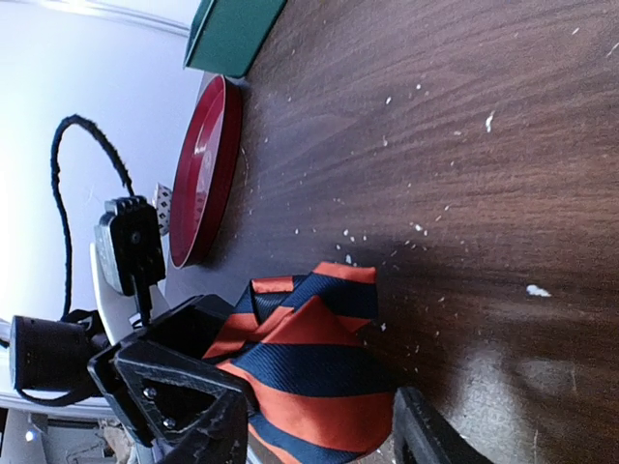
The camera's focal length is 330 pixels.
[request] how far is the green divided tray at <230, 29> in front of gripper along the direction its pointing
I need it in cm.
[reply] 33.7
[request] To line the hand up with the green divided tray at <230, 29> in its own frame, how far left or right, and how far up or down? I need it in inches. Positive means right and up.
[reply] [-4.0, 6.9]
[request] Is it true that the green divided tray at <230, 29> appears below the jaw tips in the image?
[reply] no
